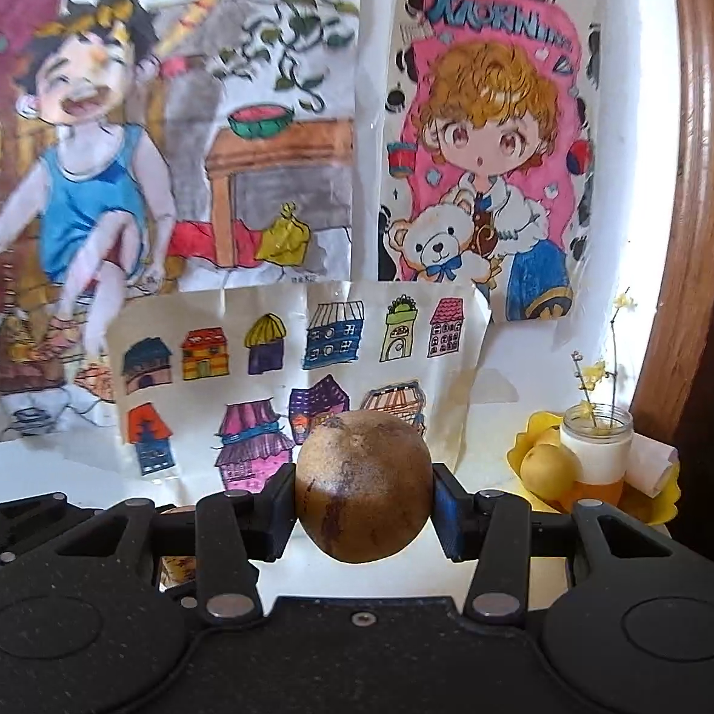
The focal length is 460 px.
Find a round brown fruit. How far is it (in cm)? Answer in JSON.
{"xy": [362, 485], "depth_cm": 11.3}
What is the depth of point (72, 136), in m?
0.255
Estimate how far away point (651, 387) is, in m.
0.480
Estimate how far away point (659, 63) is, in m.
0.358
